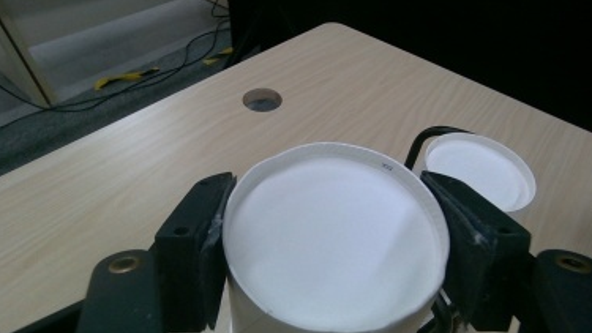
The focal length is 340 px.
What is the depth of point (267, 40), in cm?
157.0
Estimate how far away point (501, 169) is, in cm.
17.1
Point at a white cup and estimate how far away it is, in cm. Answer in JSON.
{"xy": [337, 237], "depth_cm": 8.2}
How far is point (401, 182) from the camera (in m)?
0.091
